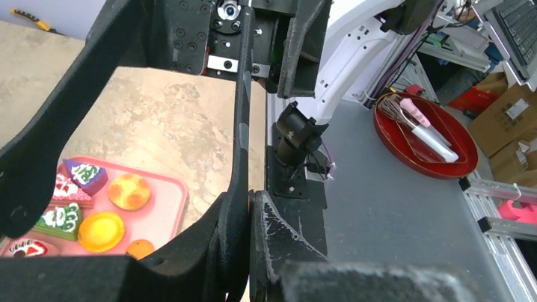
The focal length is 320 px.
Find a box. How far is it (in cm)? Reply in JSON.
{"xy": [526, 111], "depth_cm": 207.8}
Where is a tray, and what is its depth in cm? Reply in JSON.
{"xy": [152, 223], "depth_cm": 53.0}
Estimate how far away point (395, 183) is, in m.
0.74
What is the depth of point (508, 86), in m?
2.27
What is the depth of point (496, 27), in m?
0.57
